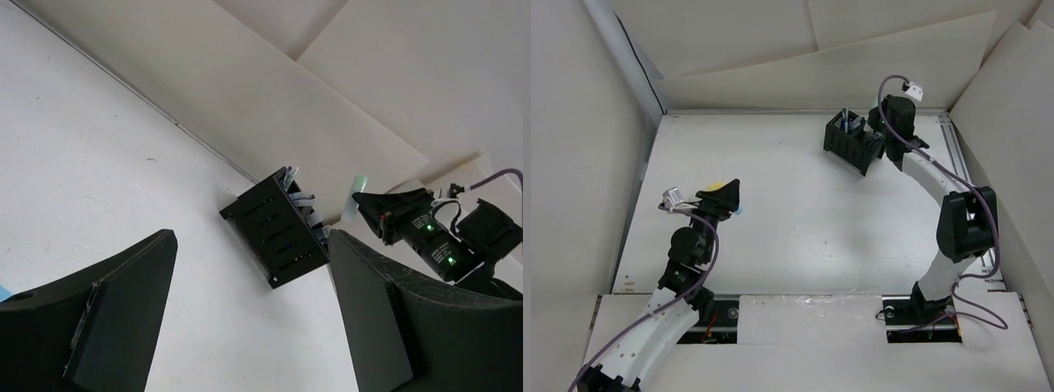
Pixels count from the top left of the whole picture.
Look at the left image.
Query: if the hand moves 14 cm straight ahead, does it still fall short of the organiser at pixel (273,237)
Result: Yep
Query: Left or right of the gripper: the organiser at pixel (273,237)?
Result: Right
